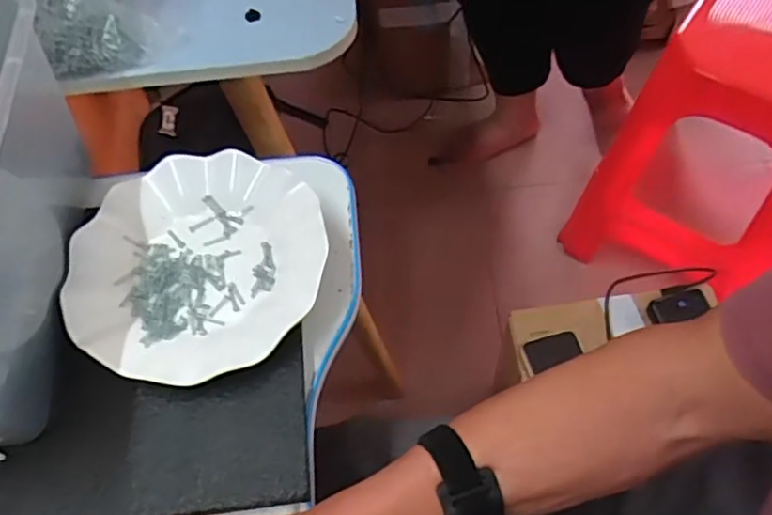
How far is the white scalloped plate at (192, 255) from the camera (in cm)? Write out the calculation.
Opposite edges: (67, 263), (326, 263)
Physical size ≈ 18.8 cm
Apparent size = 326 - 67 = 259 px
Focal length ≈ 640 px
Distance = focal length * physical size / apparent size = 640 * 18.8 / 259 = 46.5 cm
